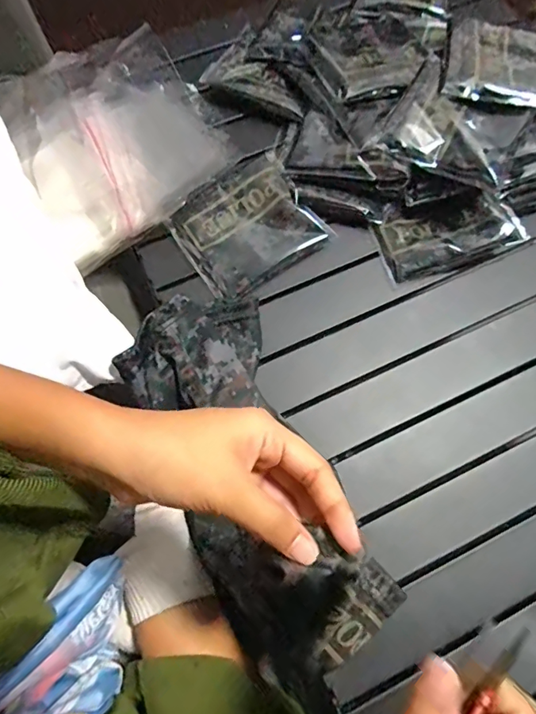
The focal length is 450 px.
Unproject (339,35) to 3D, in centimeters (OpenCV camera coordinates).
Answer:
(8.2, -37.0, 52.1)

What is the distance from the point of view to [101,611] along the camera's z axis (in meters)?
0.389

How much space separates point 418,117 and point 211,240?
24.2 cm

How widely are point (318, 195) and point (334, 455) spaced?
27.4 centimetres

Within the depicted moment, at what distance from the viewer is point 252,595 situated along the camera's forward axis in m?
0.406

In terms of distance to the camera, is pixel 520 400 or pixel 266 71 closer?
pixel 520 400

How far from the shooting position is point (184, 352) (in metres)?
0.433

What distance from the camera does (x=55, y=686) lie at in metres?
0.361

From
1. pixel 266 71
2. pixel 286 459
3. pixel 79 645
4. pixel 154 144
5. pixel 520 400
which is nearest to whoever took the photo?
pixel 286 459

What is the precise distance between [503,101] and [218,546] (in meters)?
0.512

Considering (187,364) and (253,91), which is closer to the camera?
(187,364)

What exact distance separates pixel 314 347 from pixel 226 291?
0.350 ft

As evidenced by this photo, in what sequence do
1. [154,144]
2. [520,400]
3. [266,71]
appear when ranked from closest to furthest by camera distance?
[520,400] < [154,144] < [266,71]

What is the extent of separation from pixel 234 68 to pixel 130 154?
18.0cm

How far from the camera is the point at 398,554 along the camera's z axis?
1.296ft

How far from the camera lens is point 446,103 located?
1.502 ft

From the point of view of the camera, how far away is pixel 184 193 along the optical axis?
47.4cm

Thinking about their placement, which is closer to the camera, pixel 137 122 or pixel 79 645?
pixel 79 645

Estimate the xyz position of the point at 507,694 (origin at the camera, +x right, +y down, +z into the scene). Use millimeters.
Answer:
(104, 146, 196)

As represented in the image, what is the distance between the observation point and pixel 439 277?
1.580 ft

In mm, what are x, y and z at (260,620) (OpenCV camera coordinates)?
(-7, 231, 396)

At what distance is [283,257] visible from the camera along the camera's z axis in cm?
47.4

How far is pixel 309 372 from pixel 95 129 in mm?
354
